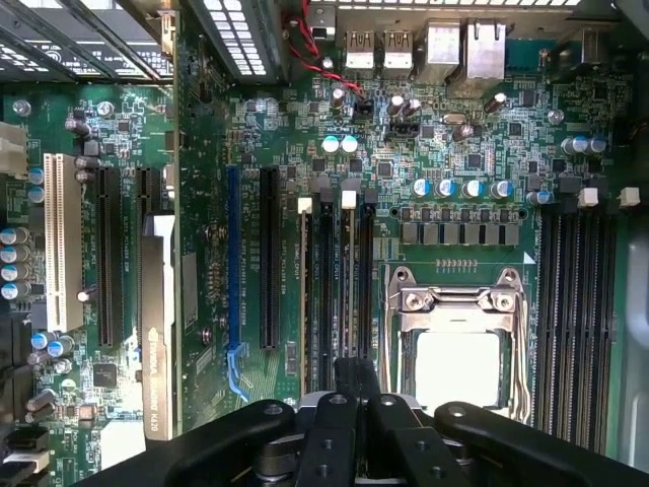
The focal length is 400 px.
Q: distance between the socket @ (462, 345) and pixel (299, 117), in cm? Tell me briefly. Estimated: 14.2cm.
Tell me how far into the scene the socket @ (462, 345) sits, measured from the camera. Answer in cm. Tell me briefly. 20.1cm.
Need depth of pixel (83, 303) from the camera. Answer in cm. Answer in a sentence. I'd estimate 20.2cm.
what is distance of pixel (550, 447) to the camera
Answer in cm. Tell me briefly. Depth: 8.7cm.
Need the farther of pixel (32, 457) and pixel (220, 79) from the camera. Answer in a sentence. I'd go with pixel (32, 457).
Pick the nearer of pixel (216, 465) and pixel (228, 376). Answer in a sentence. Pixel (216, 465) is in front.
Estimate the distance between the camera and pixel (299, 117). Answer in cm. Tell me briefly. Somewhere near 20.1cm.
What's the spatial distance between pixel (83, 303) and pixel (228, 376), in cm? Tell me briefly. approx 8.4cm
